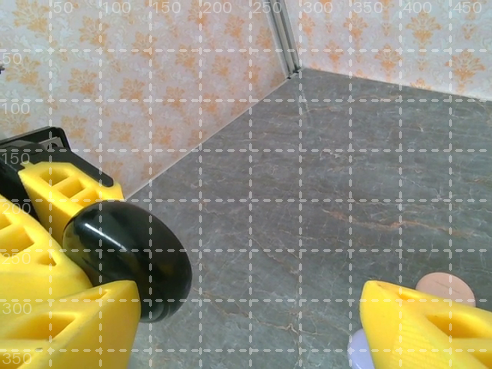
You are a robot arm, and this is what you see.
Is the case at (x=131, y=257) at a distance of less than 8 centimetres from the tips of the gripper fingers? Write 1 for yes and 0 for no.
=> 1
